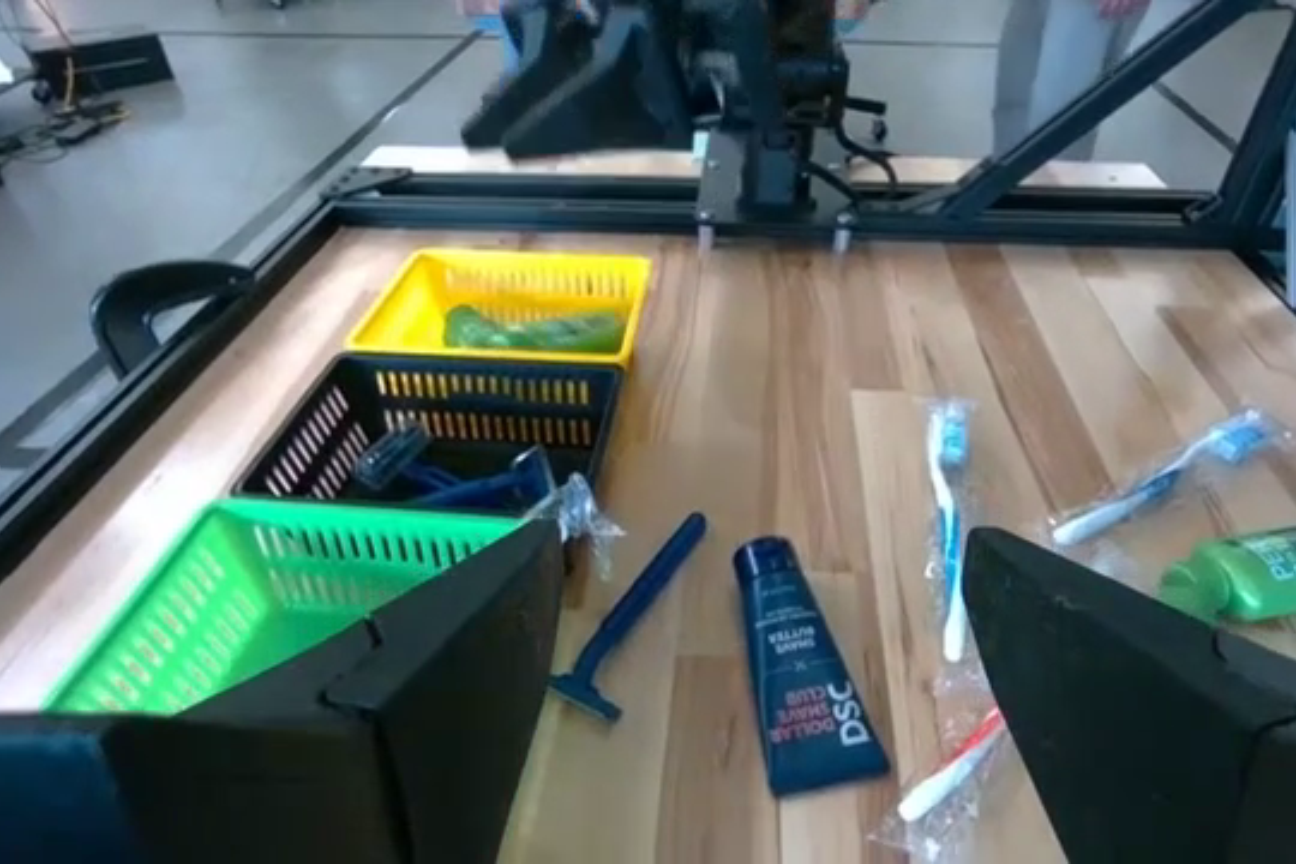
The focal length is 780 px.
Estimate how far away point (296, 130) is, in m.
3.40
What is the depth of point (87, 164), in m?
3.12
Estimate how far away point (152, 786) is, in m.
0.04
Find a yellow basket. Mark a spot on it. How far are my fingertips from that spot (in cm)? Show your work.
Where the fingertips would meet: at (768, 575), depth ~ 11.0 cm
Yellow basket: at (442, 294), depth ~ 50.3 cm
Forward = object depth - fingertip depth = 50.3 - 11.0 = 39.3 cm
Right of the fingertips ~ -17.4 cm
Down from the fingertips ~ -11.3 cm
Straight-line distance = sqrt(forward**2 + right**2 + down**2) = sqrt(39.3**2 + (-17.4)**2 + (-11.3)**2) = 44.4 cm
